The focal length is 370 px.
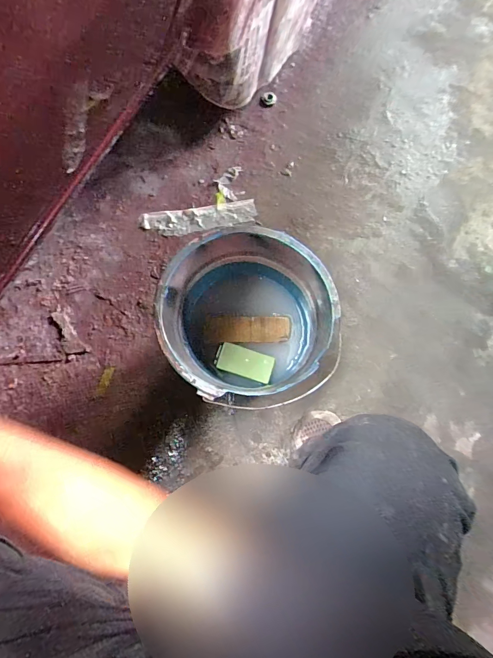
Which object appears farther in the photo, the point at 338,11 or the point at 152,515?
the point at 338,11

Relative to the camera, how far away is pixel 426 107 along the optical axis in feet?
2.63

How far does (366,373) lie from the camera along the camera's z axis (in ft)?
2.21

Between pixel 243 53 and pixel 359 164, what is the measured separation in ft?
1.05

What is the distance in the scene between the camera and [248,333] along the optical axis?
0.68m

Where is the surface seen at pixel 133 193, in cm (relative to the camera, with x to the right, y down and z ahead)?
(-24.9, -30.0, 81.7)

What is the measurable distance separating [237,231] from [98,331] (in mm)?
396

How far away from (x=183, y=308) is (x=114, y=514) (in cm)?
36.1

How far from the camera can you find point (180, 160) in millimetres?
820

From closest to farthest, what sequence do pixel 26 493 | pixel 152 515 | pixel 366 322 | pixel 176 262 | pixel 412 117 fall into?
pixel 26 493, pixel 152 515, pixel 176 262, pixel 366 322, pixel 412 117

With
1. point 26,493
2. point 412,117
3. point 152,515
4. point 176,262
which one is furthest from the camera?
point 412,117

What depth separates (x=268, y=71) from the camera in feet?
2.58

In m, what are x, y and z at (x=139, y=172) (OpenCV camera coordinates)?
(-0.236, -0.345, 0.816)

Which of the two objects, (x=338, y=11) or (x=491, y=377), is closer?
(x=491, y=377)

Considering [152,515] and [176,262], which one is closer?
[152,515]

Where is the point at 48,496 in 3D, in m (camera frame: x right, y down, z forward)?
(-0.167, 0.141, 0.311)

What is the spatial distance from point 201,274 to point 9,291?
17.49 inches

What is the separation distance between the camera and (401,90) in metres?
0.82

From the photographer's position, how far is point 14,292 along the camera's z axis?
77.6 centimetres

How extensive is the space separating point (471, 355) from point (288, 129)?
611mm

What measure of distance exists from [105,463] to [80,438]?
43.8cm

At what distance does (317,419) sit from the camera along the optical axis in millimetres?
651

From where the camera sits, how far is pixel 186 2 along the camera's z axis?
0.49 m
